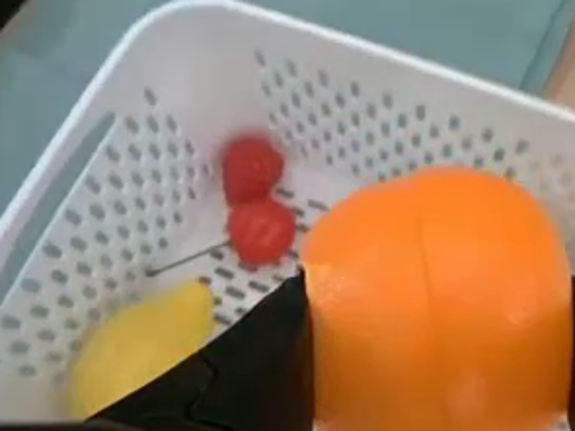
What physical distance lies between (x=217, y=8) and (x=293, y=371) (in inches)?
5.55

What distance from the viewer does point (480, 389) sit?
84 millimetres

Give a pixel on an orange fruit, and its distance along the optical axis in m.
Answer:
(435,324), 0.084 m

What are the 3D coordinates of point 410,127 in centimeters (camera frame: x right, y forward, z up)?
(4.1, 20.3, 2.9)

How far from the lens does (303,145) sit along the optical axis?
24.6 centimetres

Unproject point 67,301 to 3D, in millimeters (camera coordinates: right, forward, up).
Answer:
(-67, 208, -26)

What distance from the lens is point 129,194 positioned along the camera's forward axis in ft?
0.715

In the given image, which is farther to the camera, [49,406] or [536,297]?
[49,406]

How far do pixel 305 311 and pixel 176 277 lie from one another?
16.7 centimetres

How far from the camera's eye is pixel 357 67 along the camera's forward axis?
0.188m

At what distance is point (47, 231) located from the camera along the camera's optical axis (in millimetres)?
189

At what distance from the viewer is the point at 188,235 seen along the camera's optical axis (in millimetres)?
256

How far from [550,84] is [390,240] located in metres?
0.209

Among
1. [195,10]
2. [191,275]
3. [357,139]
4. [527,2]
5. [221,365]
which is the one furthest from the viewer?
[527,2]

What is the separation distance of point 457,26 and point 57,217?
0.187 m

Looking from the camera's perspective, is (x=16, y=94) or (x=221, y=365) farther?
(x=16, y=94)

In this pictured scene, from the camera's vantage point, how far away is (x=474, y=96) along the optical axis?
0.575ft

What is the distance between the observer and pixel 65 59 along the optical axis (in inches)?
11.58
